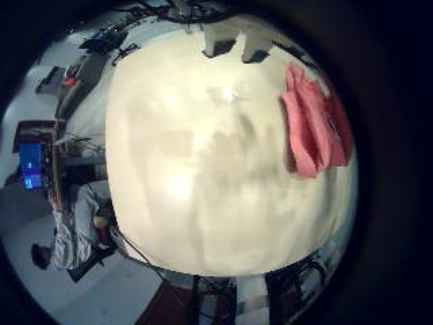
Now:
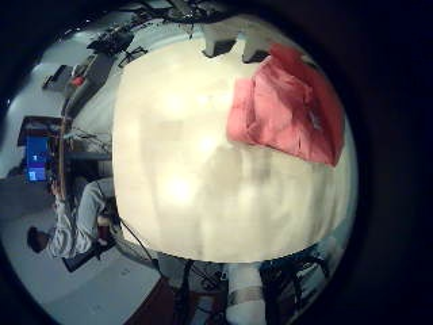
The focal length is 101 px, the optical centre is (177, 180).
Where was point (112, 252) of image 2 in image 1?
[114, 256]
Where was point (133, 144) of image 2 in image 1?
[130, 157]
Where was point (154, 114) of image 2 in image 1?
[154, 121]
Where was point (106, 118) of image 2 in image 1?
[100, 118]
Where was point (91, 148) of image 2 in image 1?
[86, 150]
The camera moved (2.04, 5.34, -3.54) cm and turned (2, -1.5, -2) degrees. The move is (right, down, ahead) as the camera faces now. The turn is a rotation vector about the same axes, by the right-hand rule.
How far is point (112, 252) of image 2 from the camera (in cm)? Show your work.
In image 1: (114, 256)
Lens distortion: too large to triangulate
Depth: about 148.5 cm
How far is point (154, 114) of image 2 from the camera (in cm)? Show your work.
In image 1: (154, 121)
Lens distortion: too large to triangulate
Depth: about 23.5 cm
